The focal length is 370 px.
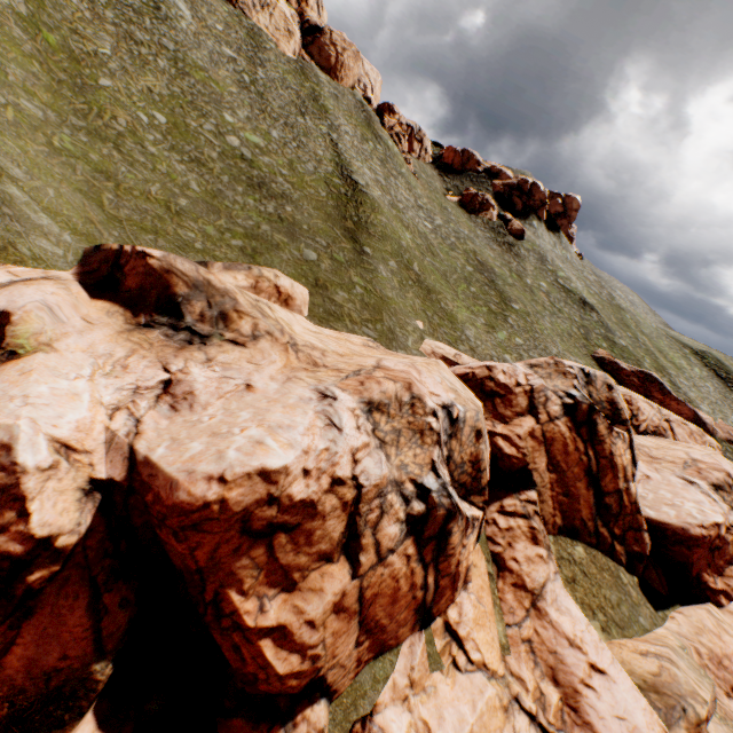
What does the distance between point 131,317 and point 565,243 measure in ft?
250

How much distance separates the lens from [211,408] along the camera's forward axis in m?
13.1

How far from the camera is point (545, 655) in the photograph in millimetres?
15961

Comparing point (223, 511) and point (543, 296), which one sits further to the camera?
point (543, 296)

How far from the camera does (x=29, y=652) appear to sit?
27.7 ft

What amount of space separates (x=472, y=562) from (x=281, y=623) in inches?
376

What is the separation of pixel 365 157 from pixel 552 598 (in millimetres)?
47021

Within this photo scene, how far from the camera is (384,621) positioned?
12820 millimetres

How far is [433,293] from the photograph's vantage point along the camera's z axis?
34906 mm

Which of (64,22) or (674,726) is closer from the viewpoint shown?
(674,726)

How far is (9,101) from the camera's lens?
18.5 meters

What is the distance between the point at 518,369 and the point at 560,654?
15333 millimetres

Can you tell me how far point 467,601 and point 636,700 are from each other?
750 cm

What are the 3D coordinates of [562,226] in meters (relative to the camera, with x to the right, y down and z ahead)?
(38.62, -27.59, 72.06)

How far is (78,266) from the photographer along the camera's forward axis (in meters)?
16.3

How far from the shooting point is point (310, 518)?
425 inches

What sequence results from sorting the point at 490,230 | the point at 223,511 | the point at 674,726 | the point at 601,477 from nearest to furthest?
1. the point at 223,511
2. the point at 674,726
3. the point at 601,477
4. the point at 490,230

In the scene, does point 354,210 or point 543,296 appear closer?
point 354,210

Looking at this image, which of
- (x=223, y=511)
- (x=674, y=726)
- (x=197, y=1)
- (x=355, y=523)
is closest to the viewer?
(x=223, y=511)

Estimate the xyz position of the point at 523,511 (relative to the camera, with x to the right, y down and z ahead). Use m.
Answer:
(8.84, 8.13, 20.58)

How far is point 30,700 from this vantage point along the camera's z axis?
328 inches

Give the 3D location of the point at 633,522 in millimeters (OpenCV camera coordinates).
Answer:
(17433, 10191, 23891)

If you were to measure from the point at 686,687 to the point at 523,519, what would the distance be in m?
9.09
